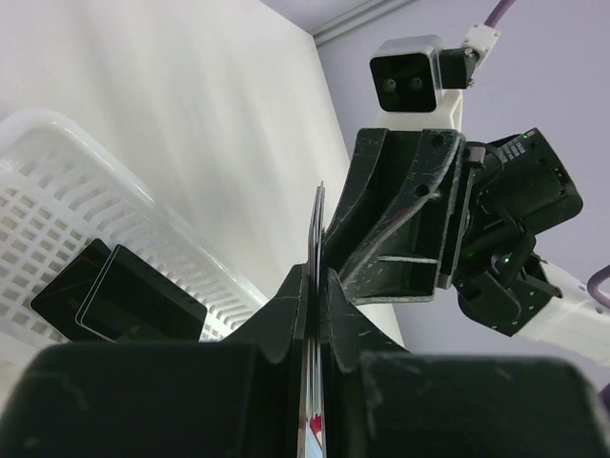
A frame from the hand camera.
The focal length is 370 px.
From the camera, how far is the point at [171, 317]? Reply in plain English. -> The point at [171, 317] sits about 0.250 meters away.
depth check: the point at [44, 343] vs the point at [132, 140], which is farther
Reply in plain English. -> My answer is the point at [132, 140].
Measure how far the point at [132, 140] and the point at [486, 191] are from each other. Reply in plain English. -> approx 0.258 meters
Work out how far the point at [486, 191] is from the camera's viewpoint. Reply in plain English. -> Its depth is about 0.269 meters.
Can you see whether the point at [171, 387] or the point at [481, 251] is farther from the camera? Reply in plain English. -> I think the point at [481, 251].
